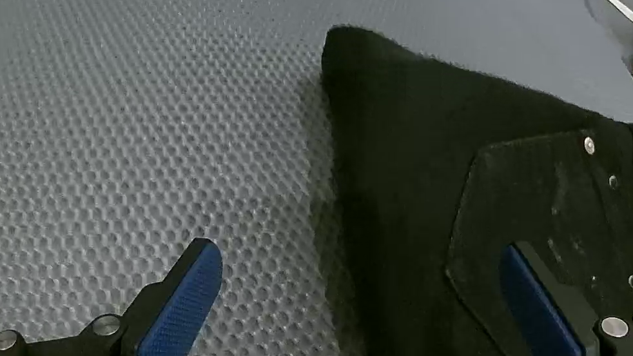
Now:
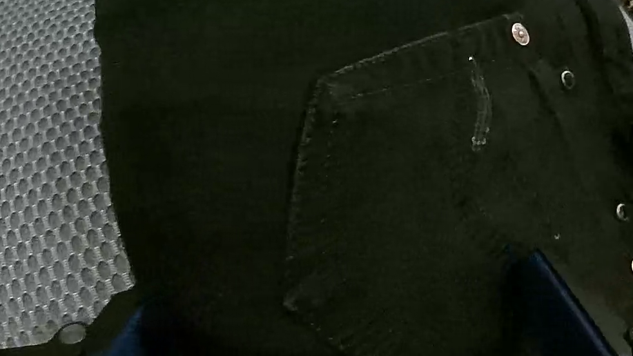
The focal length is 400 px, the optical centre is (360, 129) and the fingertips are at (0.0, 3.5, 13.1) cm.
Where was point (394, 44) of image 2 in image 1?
[518, 136]
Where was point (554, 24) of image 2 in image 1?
[612, 143]
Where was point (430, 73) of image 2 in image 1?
[535, 160]
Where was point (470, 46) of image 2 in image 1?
[560, 147]
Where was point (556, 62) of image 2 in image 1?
[609, 170]
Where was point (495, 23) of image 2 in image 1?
[576, 135]
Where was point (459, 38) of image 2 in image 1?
[555, 140]
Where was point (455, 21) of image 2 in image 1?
[553, 128]
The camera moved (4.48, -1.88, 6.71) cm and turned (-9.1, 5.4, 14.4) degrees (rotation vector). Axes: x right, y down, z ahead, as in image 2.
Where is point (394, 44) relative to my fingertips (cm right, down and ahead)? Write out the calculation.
Match in image 1: (518, 136)
Lens distortion: too large to triangulate
Depth by eye ≈ 12.3 cm
Right of the camera = (x - centre x) · depth / focal length = (394 - 360) · 12.3 / 400 = 1.0 cm
Down from the camera = (y - centre y) · depth / focal length = (44 - 129) · 12.3 / 400 = -2.6 cm
From the fingertips = (right, down, depth) - fingertips = (1.0, -2.6, 12.3) - (0.0, 3.5, 13.1) = (1.0, -6.1, -0.8) cm
Would the fingertips close on that exact spot? no
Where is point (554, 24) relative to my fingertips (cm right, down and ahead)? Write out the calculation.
Match in image 1: (612, 143)
Lens distortion: too large to triangulate
Depth by eye ≈ 15.9 cm
Right of the camera ≈ 8.7 cm
Down from the camera ≈ -4.7 cm
From the fingertips = (right, down, depth) - fingertips = (8.7, -4.7, 15.9) - (0.0, 3.5, 13.1) = (8.7, -8.2, 2.8) cm
Would the fingertips close on that exact spot? no
